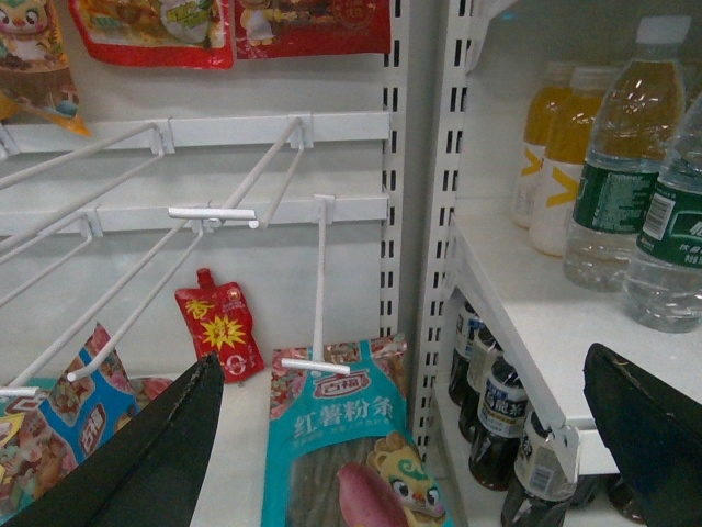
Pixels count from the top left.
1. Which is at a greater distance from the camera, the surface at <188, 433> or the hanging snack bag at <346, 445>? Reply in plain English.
Of the surface at <188, 433> and the hanging snack bag at <346, 445>, the one sitting further away is the hanging snack bag at <346, 445>.
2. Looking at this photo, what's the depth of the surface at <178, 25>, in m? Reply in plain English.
Along the camera's viewing axis, the surface at <178, 25> is 0.409 m out.
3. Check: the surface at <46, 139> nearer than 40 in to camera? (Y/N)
Y.
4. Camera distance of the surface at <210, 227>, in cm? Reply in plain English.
The distance from the camera to the surface at <210, 227> is 52.5 cm.
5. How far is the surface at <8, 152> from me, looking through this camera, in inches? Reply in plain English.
The depth of the surface at <8, 152> is 18.5 in.
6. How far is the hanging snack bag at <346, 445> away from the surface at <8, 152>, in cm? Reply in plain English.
The direct distance between the hanging snack bag at <346, 445> and the surface at <8, 152> works out to 48.7 cm.
